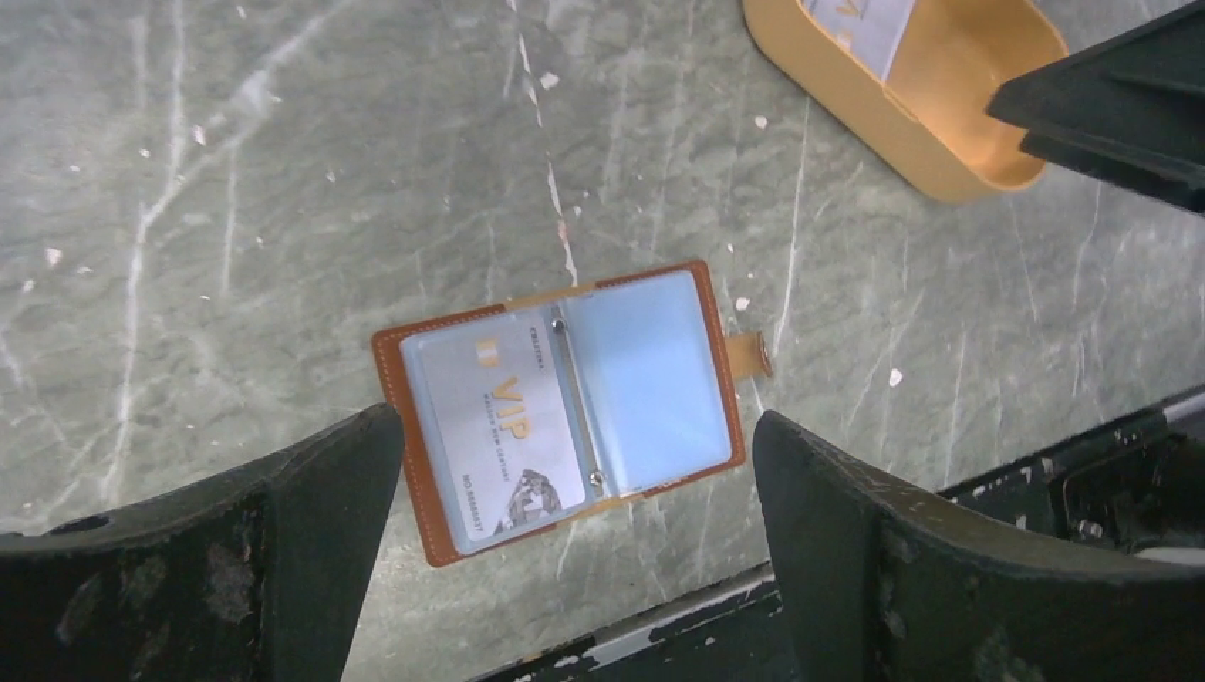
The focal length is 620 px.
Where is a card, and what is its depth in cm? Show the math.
Pixel: (495, 391)
Endpoints: (479, 320), (528, 524)
Apparent size = √((528 - 479)² + (524 - 320)²) = 210 px
Real size ≈ 9.0 cm
Distance = focal length · real size / apparent size = 620 · 9.0 / 210 = 26.6 cm
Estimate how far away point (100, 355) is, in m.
0.227
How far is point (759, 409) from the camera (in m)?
0.317
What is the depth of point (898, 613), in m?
0.076
